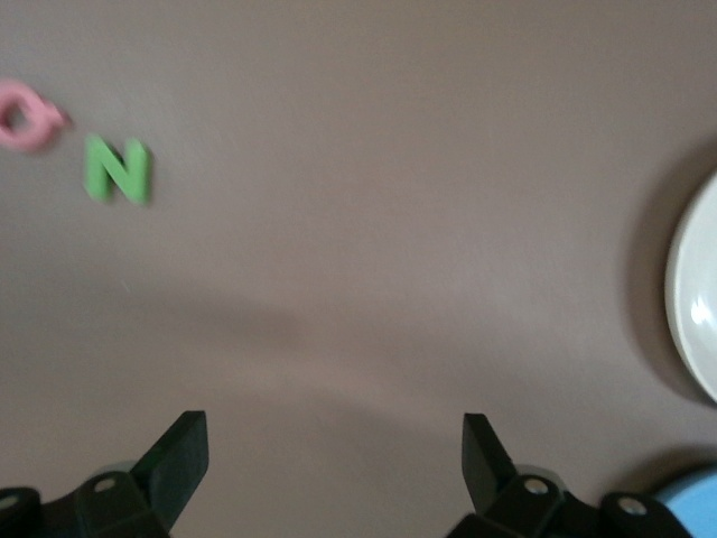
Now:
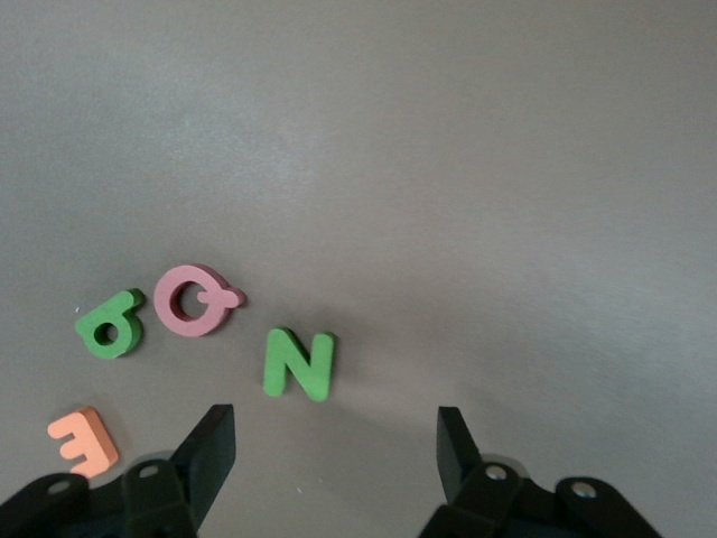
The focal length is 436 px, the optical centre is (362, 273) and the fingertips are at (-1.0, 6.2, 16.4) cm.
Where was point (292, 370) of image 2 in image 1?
[112, 177]
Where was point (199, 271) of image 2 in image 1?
[23, 90]
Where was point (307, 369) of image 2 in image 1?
[125, 176]
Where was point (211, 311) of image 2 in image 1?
[36, 125]
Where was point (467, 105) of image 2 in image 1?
out of view
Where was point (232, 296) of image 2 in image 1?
[55, 114]
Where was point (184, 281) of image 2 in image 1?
[10, 100]
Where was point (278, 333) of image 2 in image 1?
[98, 146]
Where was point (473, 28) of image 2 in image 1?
out of view
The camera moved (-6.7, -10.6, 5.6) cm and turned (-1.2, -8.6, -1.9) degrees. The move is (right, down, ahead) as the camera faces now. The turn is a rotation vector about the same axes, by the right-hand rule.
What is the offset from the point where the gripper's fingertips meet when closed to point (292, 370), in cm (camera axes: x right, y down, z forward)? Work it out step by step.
Same point in image 1: (112, 177)
Lens distortion: small
With the camera's turn undone = (112, 177) rotated by (1.2, 8.6, 1.9) degrees = (195, 168)
Disparity in y = 168 − 370 = -202 px
Pixels from centre = 168 − 273 = -105 px
Depth = (focal length × move down − pixels from centre × move ahead) ÷ disparity = (436 × (-10.6) − (-105) × 5.6) ÷ (-202) = (-4621.6 − (-588)) ÷ (-202) = -4033.6 ÷ (-202) = 20.0 cm
Right of the camera = (x − centre x) × depth ÷ focal length = (292 − 362) × 20.0 ÷ 436 = -3.2 cm
Down from the camera = (y − centre y) × depth ÷ focal length = (370 − 273) × 20.0 ÷ 436 = 4.4 cm
Offset = (right, down, depth) − fingertips = (-3.2, 4.4, 20.0) − (-1.0, 6.2, 16.4) = (-2.2, -1.8, 3.6) cm
Between the fingers? no
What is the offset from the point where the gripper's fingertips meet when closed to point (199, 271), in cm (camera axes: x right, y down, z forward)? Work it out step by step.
Same point in image 1: (23, 90)
Lens distortion: small
With the camera's turn undone = (23, 90) rotated by (1.2, 8.6, 1.9) degrees = (121, 88)
Disparity in y = 88 − 271 = -183 px
Pixels from centre = 88 − 273 = -185 px
Depth = (focal length × move down − pixels from centre × move ahead) ÷ disparity = (436 × (-10.6) − (-185) × 5.6) ÷ (-183) = (-4621.6 − (-1036)) ÷ (-183) = -3585.6 ÷ (-183) = 19.6 cm
Right of the camera = (x − centre x) × depth ÷ focal length = (199 − 362) × 19.6 ÷ 436 = -7.3 cm
Down from the camera = (y − centre y) × depth ÷ focal length = (271 − 273) × 19.6 ÷ 436 = -0.1 cm
Offset = (right, down, depth) − fingertips = (-7.3, -0.1, 19.6) − (-1.0, 6.2, 16.4) = (-6.3, -6.3, 3.2) cm
Between the fingers? no
